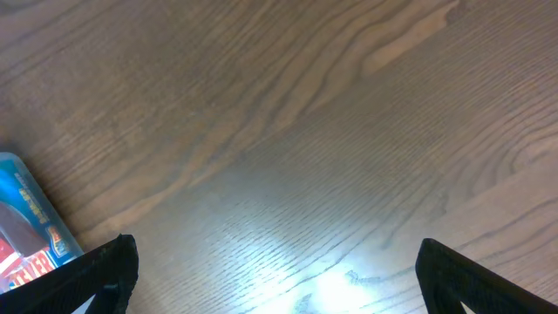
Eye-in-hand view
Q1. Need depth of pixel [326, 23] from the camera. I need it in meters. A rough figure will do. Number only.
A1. 0.29

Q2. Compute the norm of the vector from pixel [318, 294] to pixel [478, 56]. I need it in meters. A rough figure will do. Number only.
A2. 0.31

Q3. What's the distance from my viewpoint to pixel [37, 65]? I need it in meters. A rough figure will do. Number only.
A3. 0.29

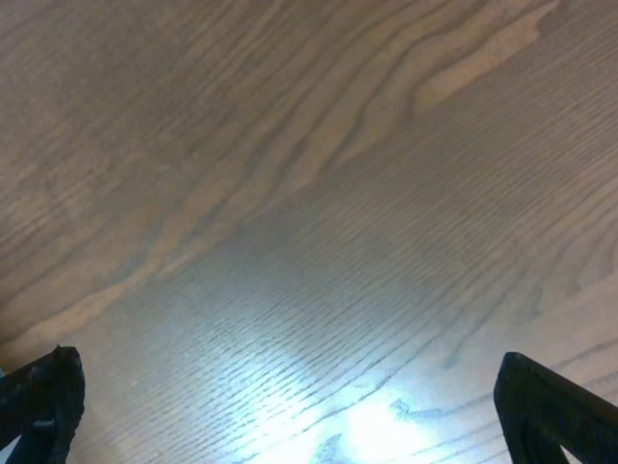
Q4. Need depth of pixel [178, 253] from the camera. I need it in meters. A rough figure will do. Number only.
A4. 0.30

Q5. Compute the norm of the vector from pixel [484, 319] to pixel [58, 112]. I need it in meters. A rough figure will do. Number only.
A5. 0.35

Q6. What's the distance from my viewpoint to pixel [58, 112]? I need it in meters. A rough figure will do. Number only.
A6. 0.29

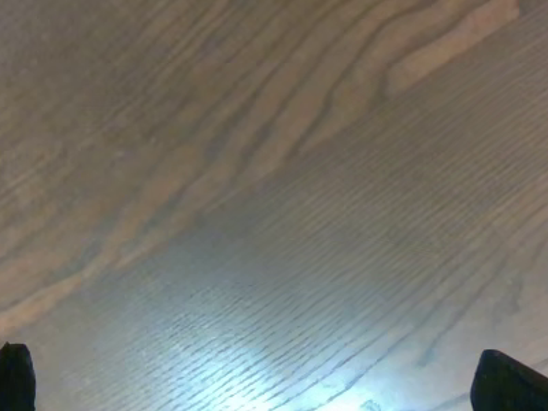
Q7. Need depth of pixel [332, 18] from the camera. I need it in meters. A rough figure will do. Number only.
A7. 0.29

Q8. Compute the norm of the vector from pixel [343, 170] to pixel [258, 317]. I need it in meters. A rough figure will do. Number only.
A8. 0.12

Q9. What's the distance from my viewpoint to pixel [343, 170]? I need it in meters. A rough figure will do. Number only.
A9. 0.31

